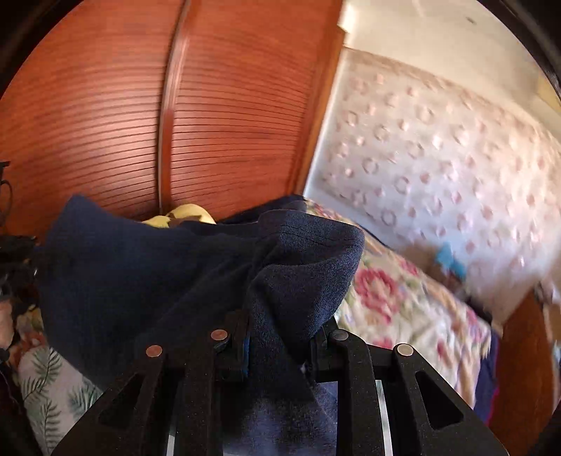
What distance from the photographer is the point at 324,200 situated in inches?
78.69

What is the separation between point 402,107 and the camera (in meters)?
1.253

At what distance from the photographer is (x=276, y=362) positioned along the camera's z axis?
0.073 m

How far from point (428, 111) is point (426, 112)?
0.018 m

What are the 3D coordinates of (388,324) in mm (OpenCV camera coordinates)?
(390, 293, 663)

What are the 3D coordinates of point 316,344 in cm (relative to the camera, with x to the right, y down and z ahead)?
(1.4, 3.9, 7.5)

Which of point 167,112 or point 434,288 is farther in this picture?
point 434,288

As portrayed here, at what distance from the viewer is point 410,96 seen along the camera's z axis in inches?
46.19

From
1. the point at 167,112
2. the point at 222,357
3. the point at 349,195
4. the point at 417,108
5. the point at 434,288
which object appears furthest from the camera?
the point at 349,195

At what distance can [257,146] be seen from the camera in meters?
0.785

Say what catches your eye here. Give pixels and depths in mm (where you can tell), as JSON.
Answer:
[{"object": "wooden wardrobe", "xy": [210, 116], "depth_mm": 570}, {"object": "navy garment", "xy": [196, 281]}, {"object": "floral quilt", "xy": [393, 295], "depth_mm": 787}]

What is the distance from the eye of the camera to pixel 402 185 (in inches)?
58.01

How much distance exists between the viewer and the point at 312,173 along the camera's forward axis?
200.3 cm

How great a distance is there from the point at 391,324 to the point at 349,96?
5.741ft

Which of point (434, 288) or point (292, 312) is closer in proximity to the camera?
point (292, 312)

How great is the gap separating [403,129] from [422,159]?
27.4cm

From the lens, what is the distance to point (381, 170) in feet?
5.113

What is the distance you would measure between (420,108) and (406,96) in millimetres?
141
